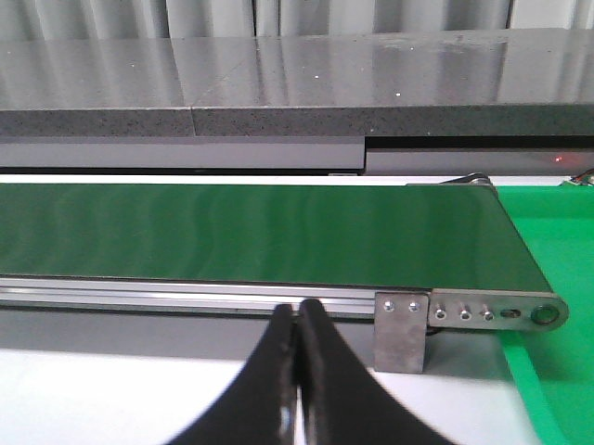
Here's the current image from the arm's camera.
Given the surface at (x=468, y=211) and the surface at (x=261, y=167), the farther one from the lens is the surface at (x=261, y=167).
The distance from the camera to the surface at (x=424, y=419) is 284 mm.
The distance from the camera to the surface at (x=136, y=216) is 388 mm.
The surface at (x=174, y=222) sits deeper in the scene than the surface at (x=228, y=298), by 69 mm.
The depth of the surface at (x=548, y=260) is 409 mm.
